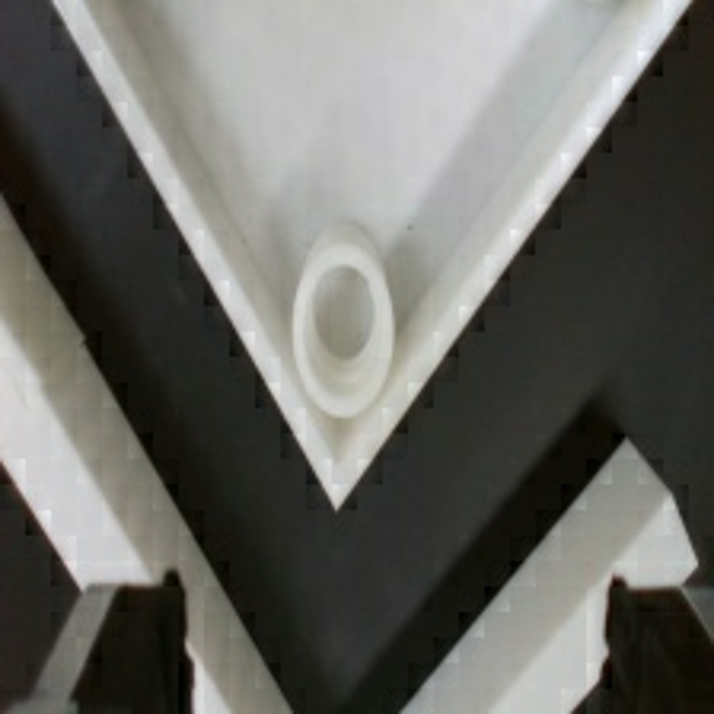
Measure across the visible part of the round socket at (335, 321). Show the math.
Actual span ≈ 3.2 cm
Opposite edges: (291, 321), (393, 321)
Apparent span = 393 − 291 = 102 px
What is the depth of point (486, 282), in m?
0.16
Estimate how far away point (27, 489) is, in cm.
16.4
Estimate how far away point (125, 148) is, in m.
0.17
